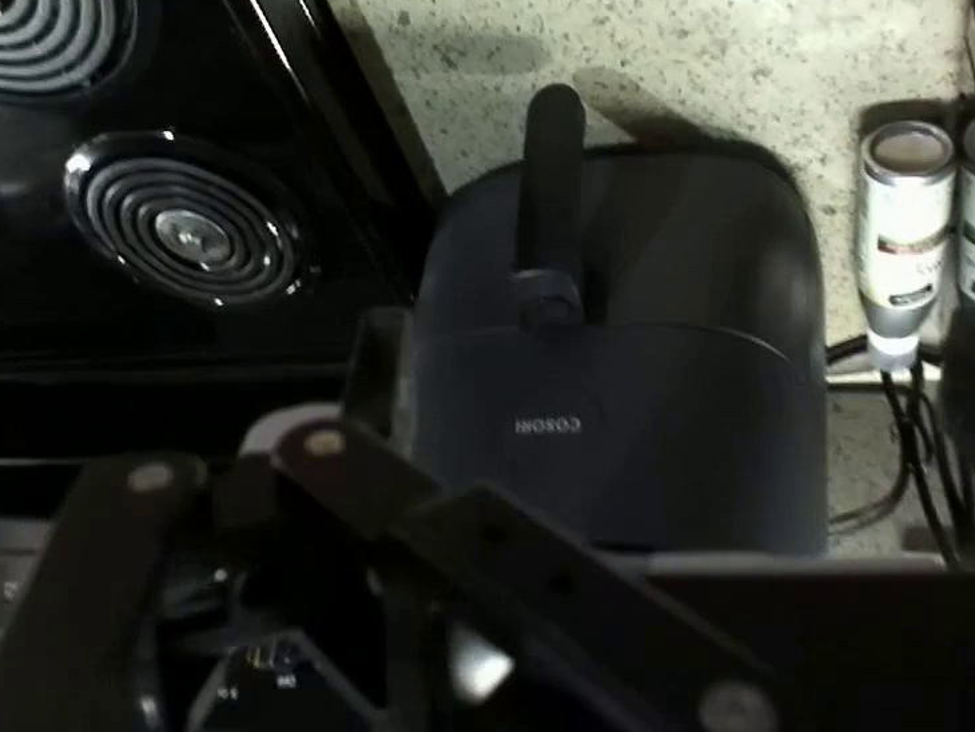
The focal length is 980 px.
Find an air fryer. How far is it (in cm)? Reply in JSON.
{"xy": [657, 410], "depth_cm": 46.7}
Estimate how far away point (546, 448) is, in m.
0.468
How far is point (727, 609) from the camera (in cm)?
9.1
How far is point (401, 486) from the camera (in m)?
0.106
